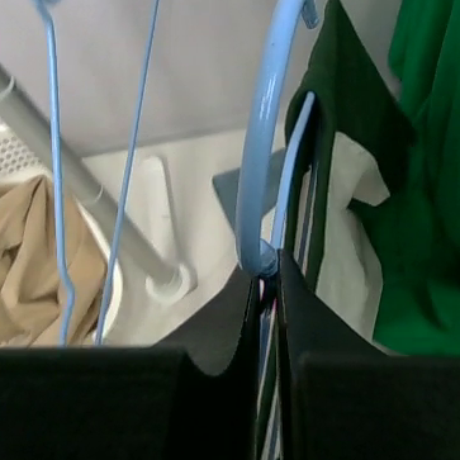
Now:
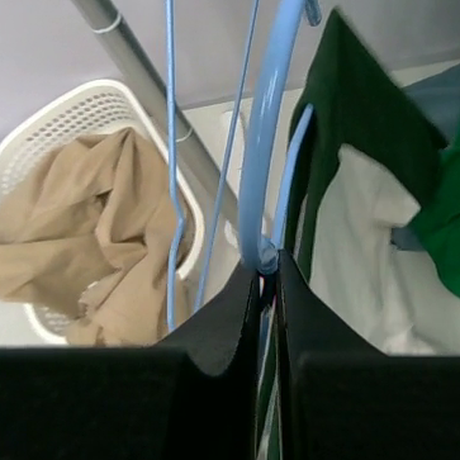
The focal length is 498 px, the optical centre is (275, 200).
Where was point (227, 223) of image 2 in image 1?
[148, 279]
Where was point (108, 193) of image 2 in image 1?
[17, 247]
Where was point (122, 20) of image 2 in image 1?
[17, 86]
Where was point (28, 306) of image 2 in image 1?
out of view
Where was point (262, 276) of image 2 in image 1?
on the gripper
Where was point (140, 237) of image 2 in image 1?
[52, 295]
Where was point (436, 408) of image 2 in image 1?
on the gripper
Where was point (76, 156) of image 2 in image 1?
out of view
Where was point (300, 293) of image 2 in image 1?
on the gripper
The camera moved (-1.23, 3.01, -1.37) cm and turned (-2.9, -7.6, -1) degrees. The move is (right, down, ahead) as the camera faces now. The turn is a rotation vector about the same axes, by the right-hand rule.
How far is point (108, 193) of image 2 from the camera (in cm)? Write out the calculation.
In image 1: (17, 247)
Lens distortion: small
With the camera's turn undone = (17, 247) rotated by (2.9, 7.6, 1) degrees = (96, 216)
Parallax in y = 216 - 193 = 23 px
Pixels from centre = 216 - 200 = 16 px
Depth = (focal length * move down - pixels from centre * move ahead) / parallax = (498 * 3.01 - 16 * (-1.37)) / 23 = (1498.98 - (-21.92)) / 23 = 1520.9 / 23 = 66.1 cm
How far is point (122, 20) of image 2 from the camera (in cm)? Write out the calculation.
In image 1: (17, 86)
Lens distortion: small
With the camera's turn undone = (17, 86) rotated by (2.9, 7.6, 1) degrees = (95, 63)
Parallax in y = 63 - 20 = 43 px
Pixels from centre = 63 - 200 = -137 px
Depth = (focal length * move down - pixels from centre * move ahead) / parallax = (498 * 3.01 - (-137) * (-1.37)) / 43 = (1498.98 - 187.69) / 43 = 1311.29 / 43 = 30.5 cm
